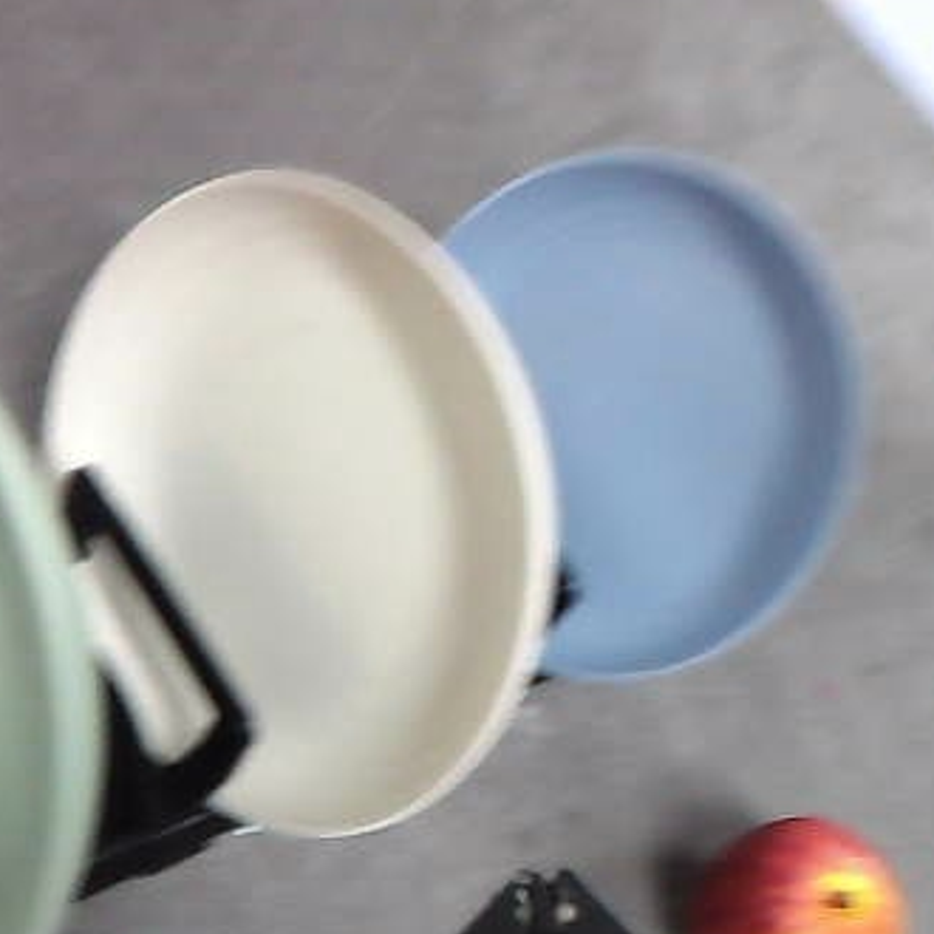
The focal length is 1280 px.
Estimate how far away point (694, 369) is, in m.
0.49
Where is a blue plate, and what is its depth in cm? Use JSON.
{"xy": [672, 315], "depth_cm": 49.6}
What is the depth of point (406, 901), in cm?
46.8
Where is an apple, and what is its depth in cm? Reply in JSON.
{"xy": [796, 915], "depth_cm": 46.3}
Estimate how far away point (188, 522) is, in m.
0.43
